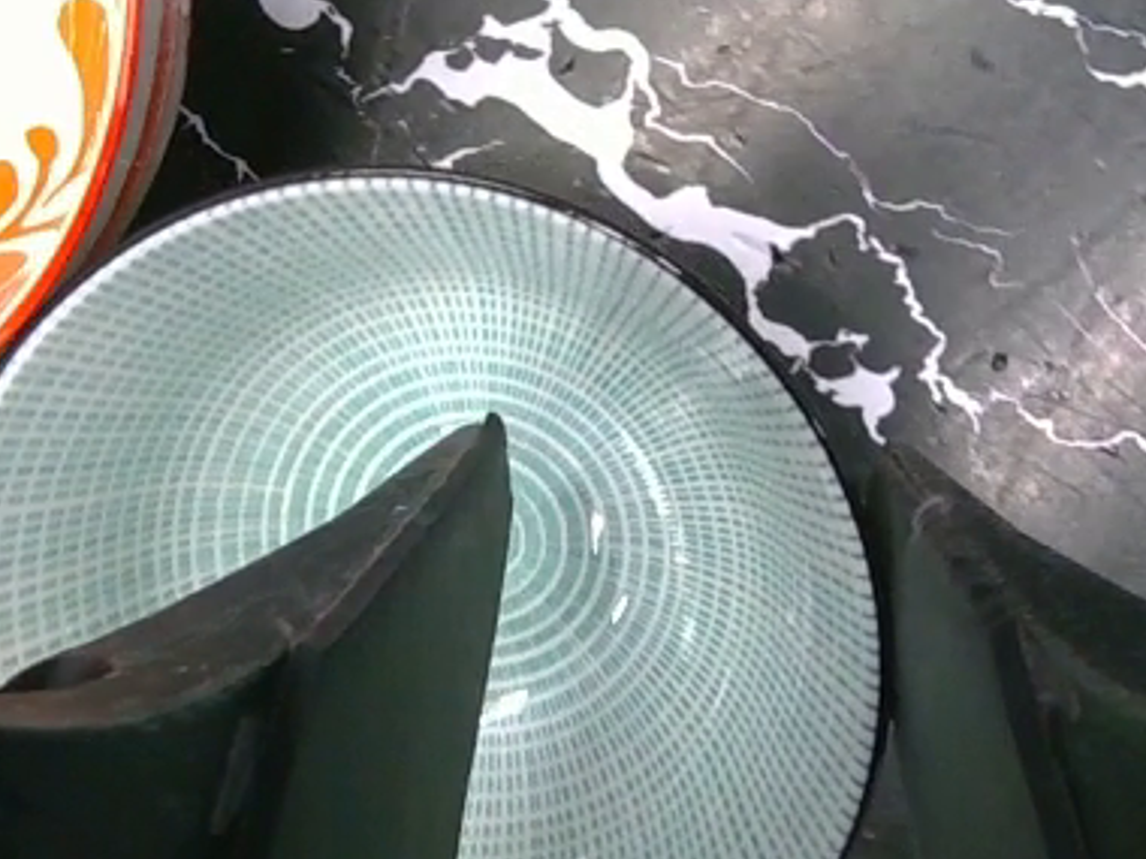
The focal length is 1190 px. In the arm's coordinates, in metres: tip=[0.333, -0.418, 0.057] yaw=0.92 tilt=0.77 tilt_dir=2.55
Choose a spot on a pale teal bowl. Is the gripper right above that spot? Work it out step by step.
Pale teal bowl: pixel (266, 366)
Going straight down, the gripper lands at: (689, 438)
Error right in the picture ≈ -0.055 m
Error up in the picture ≈ 0.011 m
Picture right, in the arm's axes = (cos(yaw), sin(yaw)) = (cos(0.92), sin(0.92)) = (0.606, 0.796)
Picture up, in the arm's axes = (-sin(yaw), cos(yaw)) = (-0.796, 0.606)
Move = error right × picture right + error up × picture up = -0.055 × (0.606, 0.796) + 0.011 × (-0.796, 0.606) = (-0.042, -0.037) m
New position = tip + move = (0.333, -0.418) + (-0.042, -0.037) = (0.291, -0.455) m
Length of the move = √((-0.042)² + (-0.037)²) = 0.056 m
Lined up (within 0.02 m)? 0.056 ≥ 0.02, so no
